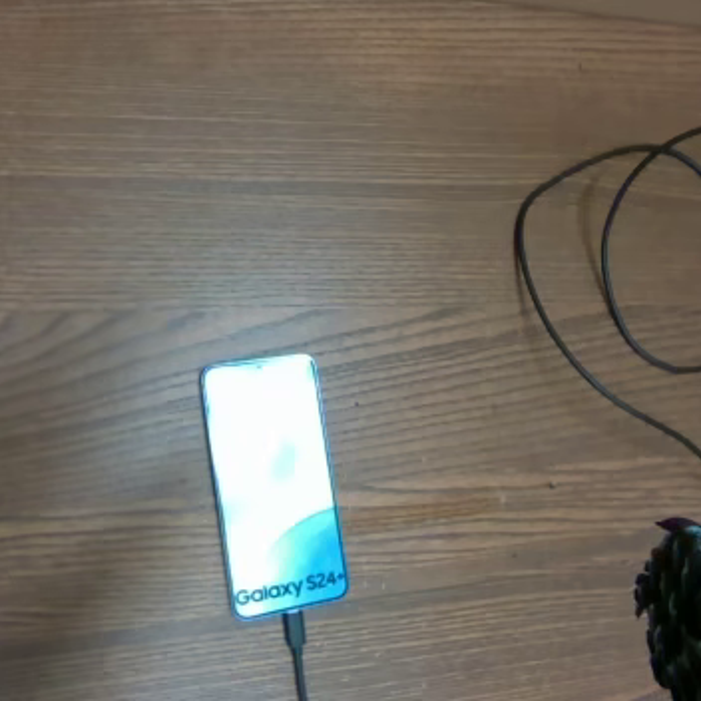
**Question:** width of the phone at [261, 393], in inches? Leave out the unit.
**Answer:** 2.9

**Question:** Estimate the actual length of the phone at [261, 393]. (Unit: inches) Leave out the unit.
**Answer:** 6.2

